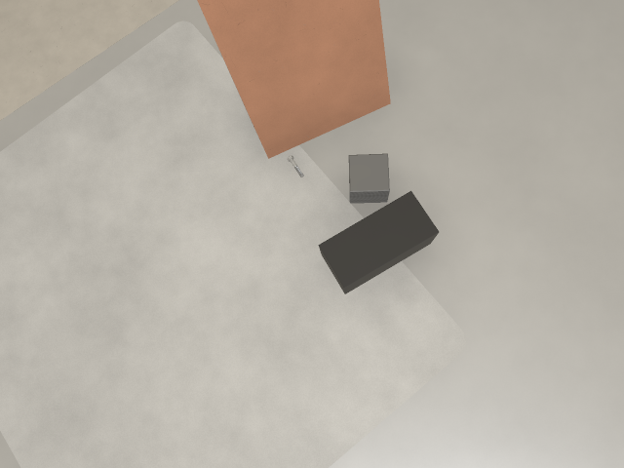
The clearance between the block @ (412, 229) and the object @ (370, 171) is 1 cm.
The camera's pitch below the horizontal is 76 degrees.
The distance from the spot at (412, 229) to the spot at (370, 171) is 5 cm.
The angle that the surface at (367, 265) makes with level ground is 0 degrees.
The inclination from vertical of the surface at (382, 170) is 89 degrees.
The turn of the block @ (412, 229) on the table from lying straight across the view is 30 degrees.
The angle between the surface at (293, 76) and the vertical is 21 degrees.
